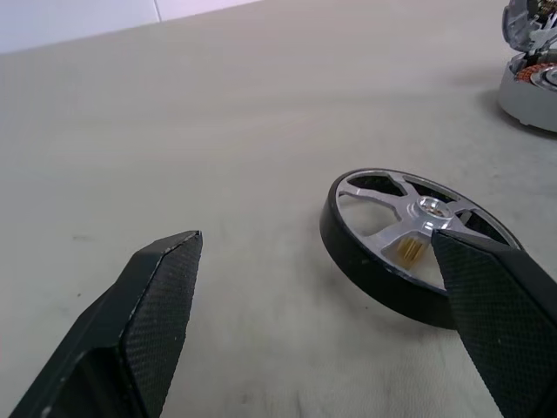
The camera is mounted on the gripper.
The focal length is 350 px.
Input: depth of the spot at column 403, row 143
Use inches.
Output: About 8.5 inches
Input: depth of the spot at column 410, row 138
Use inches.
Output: About 8.6 inches
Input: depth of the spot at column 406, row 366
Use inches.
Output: About 4.3 inches
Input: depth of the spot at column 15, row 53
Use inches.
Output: About 17.7 inches
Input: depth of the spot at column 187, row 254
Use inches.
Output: About 3.6 inches
